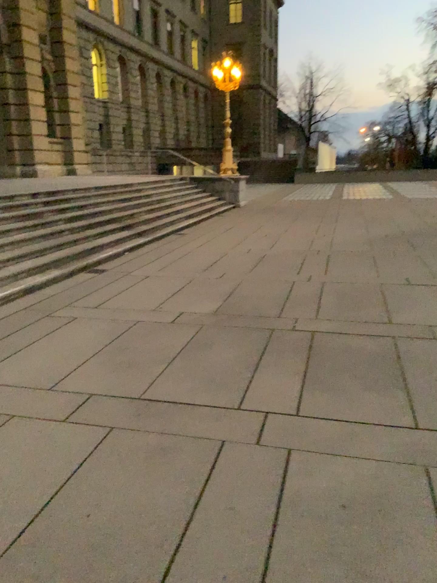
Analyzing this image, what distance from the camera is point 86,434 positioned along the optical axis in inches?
120

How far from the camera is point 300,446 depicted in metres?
2.88

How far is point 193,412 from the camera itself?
3.31 m

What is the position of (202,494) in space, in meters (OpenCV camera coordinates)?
(-0.08, 1.07, 2.48)

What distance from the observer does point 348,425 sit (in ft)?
10.1

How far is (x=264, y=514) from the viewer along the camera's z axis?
7.59 feet

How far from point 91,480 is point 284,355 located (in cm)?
211

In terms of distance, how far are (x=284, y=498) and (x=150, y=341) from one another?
8.20ft

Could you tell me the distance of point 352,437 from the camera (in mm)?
2938

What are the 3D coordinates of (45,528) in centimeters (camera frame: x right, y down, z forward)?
(-81, 114, 227)

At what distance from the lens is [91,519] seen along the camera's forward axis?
2314 mm

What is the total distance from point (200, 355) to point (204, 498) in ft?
6.28

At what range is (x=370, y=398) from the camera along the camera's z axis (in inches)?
134

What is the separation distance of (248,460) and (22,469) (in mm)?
1270

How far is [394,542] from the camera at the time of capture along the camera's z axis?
212cm

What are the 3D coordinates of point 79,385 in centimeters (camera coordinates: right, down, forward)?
(-107, 77, 376)

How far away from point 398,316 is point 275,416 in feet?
7.76
